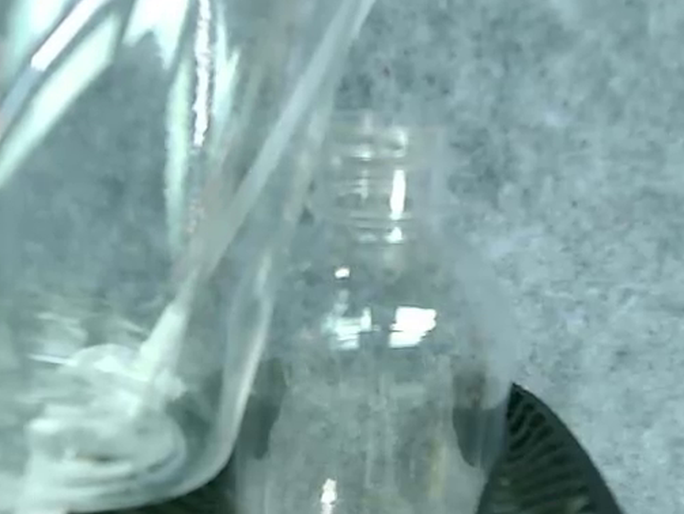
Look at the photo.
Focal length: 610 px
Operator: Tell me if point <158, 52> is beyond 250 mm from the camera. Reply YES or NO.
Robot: NO
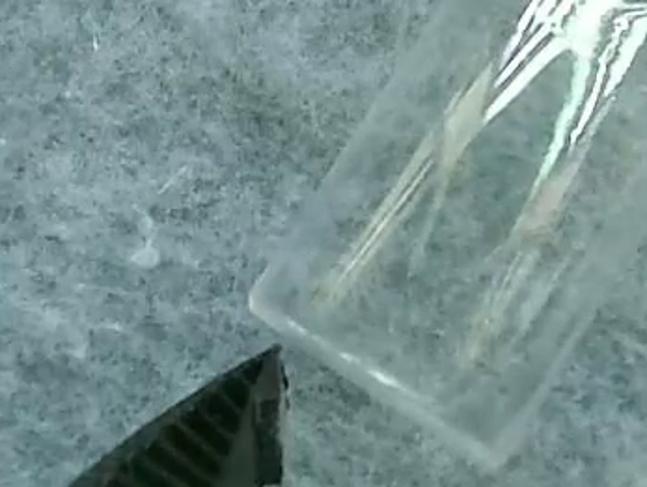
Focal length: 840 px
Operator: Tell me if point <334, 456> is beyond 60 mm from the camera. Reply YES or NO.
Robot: YES
